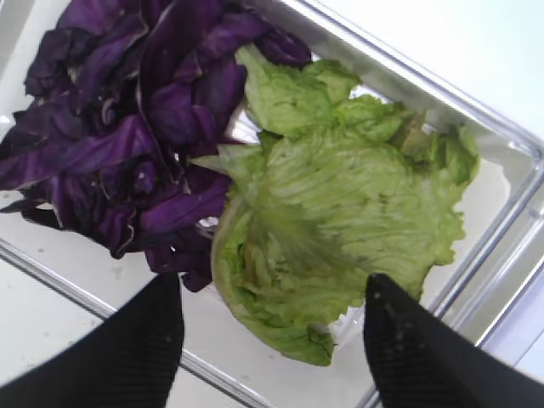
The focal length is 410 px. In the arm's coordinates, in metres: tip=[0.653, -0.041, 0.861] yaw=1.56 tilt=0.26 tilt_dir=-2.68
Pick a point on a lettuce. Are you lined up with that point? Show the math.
Lettuce: at (340, 221)
Going straight down, the gripper lands at: (285, 261)
Gap right in the image: about 0.021 m
Gap up in the image: about 0.016 m
Image right, in the arm's axes = (cos(yaw), sin(yaw)) = (cos(1.56), sin(1.56)) = (0.011, 1.000)
Image up, in the arm's axes = (-sin(yaw), cos(yaw)) = (-1.000, 0.011)
Move = gap right * image right + gap up * image up = 0.021 * (0.011, 1.000) + 0.016 * (-1.000, 0.011) = (-0.016, 0.021) m
Goal = tip + move = (0.653, -0.041) + (-0.016, 0.021) = (0.637, -0.020) m
Length of the move = sqrt((-0.016)^2 + 0.021^2) = 0.026 m
Lined up (within 0.02 m)? 0.026 >= 0.02, so no
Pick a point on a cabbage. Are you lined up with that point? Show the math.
Cabbage: at (119, 127)
Going straight down, the gripper lands at: (285, 261)
Gap right in the image: about -0.071 m
Gap up in the image: about 0.050 m
Image right, in the arm's axes = (cos(yaw), sin(yaw)) = (cos(1.56), sin(1.56)) = (0.011, 1.000)
Image up, in the arm's axes = (-sin(yaw), cos(yaw)) = (-1.000, 0.011)
Move = gap right * image right + gap up * image up = -0.071 * (0.011, 1.000) + 0.050 * (-1.000, 0.011) = (-0.051, -0.070) m
Goal = tip + move = (0.653, -0.041) + (-0.051, -0.070) = (0.602, -0.111) m
Length of the move = sqrt((-0.051)^2 + (-0.070)^2) = 0.087 m
Lined up (within 0.02 m)? 0.087 >= 0.02, so no
